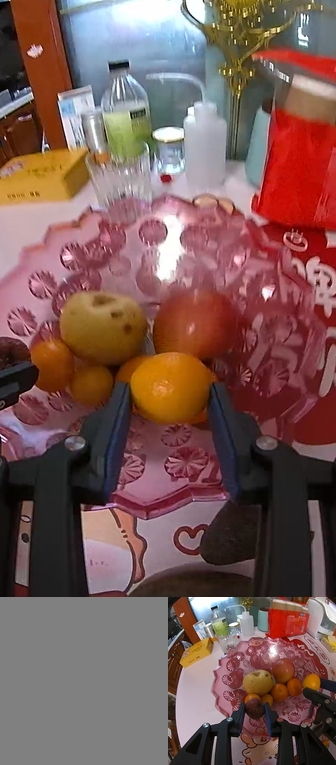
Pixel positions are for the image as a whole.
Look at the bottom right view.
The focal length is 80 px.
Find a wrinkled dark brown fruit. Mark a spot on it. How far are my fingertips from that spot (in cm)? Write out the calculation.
Where the fingertips would meet: at (253, 705), depth: about 13.1 cm
Wrinkled dark brown fruit: at (254, 708), depth: about 10.2 cm
Forward = object depth - fingertip depth = 10.2 - 13.1 = -2.9 cm
Right of the fingertips: about 0.2 cm
Down from the fingertips: about -0.3 cm
Total distance = sqrt(forward^2 + right^2 + down^2) = sqrt((-2.9)^2 + 0.2^2 + (-0.3)^2) = 2.9 cm
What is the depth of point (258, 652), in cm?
24.0
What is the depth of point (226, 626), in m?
0.284
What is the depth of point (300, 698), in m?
0.174
